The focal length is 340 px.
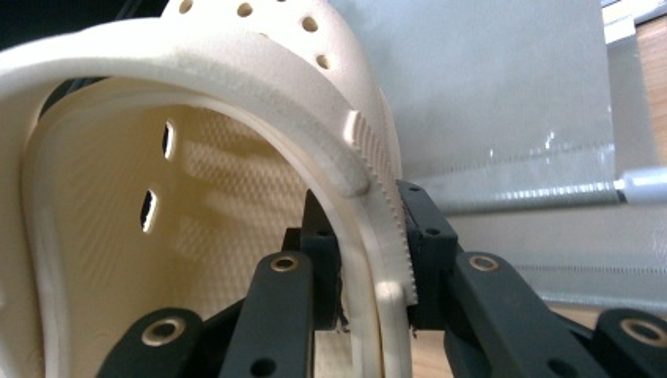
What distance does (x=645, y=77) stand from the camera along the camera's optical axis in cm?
29.4

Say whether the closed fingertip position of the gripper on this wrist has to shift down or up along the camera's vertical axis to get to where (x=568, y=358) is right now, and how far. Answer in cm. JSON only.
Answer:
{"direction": "down", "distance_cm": 1.7}

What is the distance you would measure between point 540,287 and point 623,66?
0.22 m

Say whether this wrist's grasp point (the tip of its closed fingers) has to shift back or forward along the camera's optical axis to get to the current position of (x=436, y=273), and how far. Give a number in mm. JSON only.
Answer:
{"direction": "back", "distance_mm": 35}

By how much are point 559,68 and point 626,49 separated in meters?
0.05

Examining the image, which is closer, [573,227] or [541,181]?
[573,227]

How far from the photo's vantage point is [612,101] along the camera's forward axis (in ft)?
1.00

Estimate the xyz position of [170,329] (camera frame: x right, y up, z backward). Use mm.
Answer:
(-28, -24, -59)

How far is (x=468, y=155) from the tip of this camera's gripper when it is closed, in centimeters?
31.9

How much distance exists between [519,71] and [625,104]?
116 millimetres

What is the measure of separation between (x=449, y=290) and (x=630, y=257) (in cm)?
26.6

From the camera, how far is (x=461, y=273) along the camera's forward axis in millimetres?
70

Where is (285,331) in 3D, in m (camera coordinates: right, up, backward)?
(-0.007, -0.023, -0.054)

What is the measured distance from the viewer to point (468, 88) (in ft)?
1.41

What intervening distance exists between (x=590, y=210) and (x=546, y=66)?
171 mm

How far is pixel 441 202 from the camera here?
1.288 ft

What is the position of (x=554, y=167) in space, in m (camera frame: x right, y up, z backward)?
(0.207, 0.020, -0.318)

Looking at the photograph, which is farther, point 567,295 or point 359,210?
point 567,295

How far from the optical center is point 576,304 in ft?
0.86

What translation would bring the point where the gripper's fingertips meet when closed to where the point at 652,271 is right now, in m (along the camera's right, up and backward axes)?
(0.217, -0.052, -0.128)

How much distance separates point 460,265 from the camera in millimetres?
72

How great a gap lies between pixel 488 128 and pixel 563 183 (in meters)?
0.11

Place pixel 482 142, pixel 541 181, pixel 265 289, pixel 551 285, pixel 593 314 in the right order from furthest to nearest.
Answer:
pixel 482 142 → pixel 541 181 → pixel 551 285 → pixel 593 314 → pixel 265 289

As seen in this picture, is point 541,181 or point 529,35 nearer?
point 541,181

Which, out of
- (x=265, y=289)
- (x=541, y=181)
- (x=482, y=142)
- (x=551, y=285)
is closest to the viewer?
(x=265, y=289)

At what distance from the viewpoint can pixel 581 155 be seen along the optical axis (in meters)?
0.30

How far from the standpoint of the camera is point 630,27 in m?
0.32
